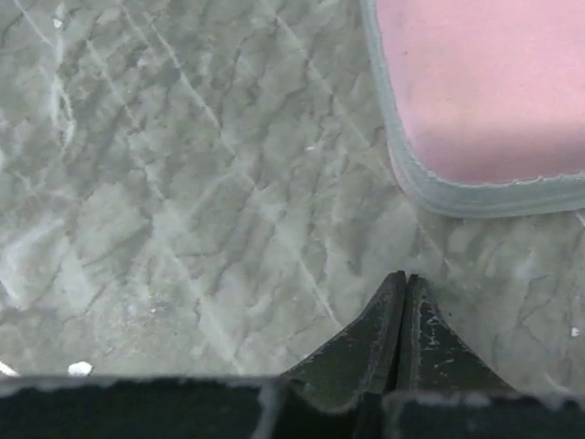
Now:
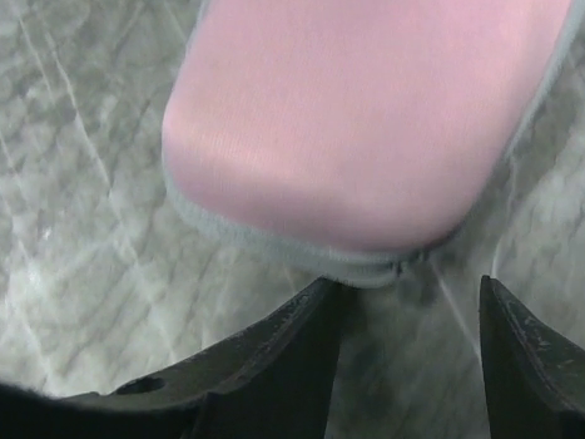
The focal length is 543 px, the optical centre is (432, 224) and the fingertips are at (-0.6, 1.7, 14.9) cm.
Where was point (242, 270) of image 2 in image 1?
[349, 180]
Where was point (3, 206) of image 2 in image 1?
[136, 159]
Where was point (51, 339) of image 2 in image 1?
[197, 265]
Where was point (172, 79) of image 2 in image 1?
[254, 28]
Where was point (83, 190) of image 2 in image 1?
[198, 135]
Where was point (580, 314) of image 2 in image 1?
out of view
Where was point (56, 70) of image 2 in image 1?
[158, 40]
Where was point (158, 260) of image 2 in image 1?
[273, 183]
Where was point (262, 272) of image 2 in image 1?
[367, 178]
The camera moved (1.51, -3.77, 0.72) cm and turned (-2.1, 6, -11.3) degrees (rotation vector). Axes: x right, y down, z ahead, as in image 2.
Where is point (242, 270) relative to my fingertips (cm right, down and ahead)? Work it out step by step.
Match in image 1: (349, 180)
Lens distortion: small
Without the rotation = (349, 180) rotated by (2.1, -6, 11.3) degrees = (302, 137)
Shift in y = 137 - 270 = -133 px
Pixels from centre = 137 - 224 = -87 px
Depth = (focal length * move down - pixels from centre * move ahead) / shift = (543 * (-3.77) - (-87) * 0.72) / (-133) = (-2047.11 - (-62.64)) / (-133) = -1984.47 / (-133) = 14.9 cm
Right of the camera = (x - centre x) * depth / focal length = (242 - 432) * 14.9 / 543 = -5.2 cm
Down from the camera = (y - centre y) * depth / focal length = (270 - 224) * 14.9 / 543 = 1.3 cm
From the fingertips = (right, down, depth) - fingertips = (-5.2, 1.3, 14.9) - (-0.6, 1.7, 14.9) = (-4.6, -0.4, 0.0) cm
Would closing now pinch that exact spot? maybe
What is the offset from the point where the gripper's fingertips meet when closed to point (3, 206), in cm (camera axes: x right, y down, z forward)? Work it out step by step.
Match in image 1: (136, 159)
Lens distortion: small
Without the rotation = (136, 159) rotated by (2.1, -6, 11.3) degrees = (78, 67)
Shift in y = 67 - 206 = -139 px
Pixels from centre = 67 - 224 = -157 px
Depth = (focal length * move down - pixels from centre * move ahead) / shift = (543 * (-3.77) - (-157) * 0.72) / (-139) = (-2047.11 - (-113.04)) / (-139) = -1934.07 / (-139) = 13.9 cm
Right of the camera = (x - centre x) * depth / focal length = (3 - 432) * 13.9 / 543 = -11.0 cm
Down from the camera = (y - centre y) * depth / focal length = (206 - 224) * 13.9 / 543 = -0.5 cm
From the fingertips = (right, down, depth) - fingertips = (-11.0, -0.5, 13.9) - (-0.6, 1.7, 14.9) = (-10.4, -2.2, -1.0) cm
Would closing now pinch that exact spot? no
